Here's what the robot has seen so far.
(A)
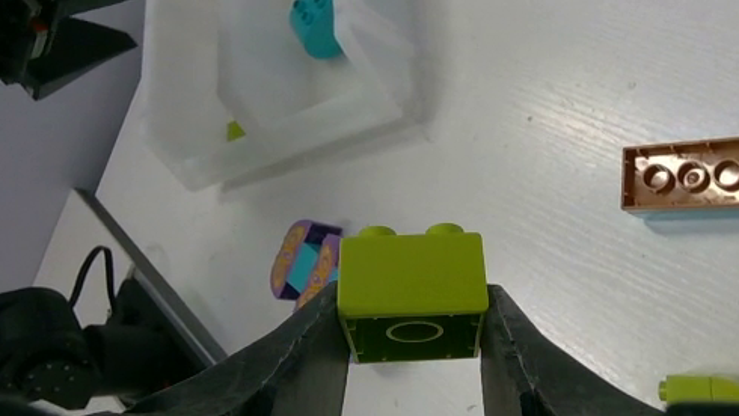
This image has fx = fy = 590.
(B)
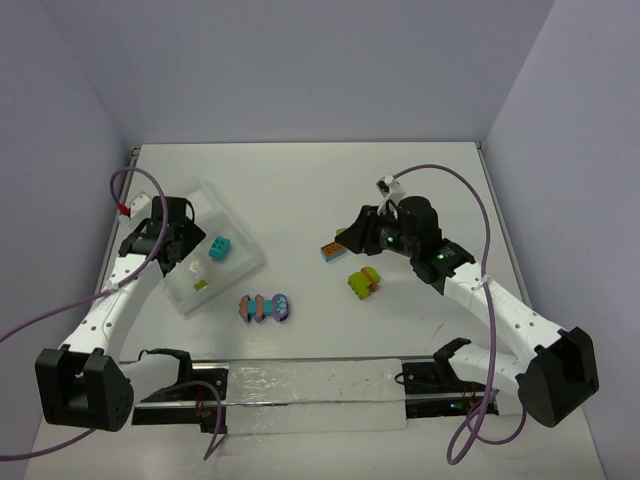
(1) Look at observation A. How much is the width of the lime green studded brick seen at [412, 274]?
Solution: Something like 32 mm.
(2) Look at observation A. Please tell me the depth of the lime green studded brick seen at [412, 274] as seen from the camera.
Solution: The lime green studded brick seen at [412, 274] sits about 128 mm away.
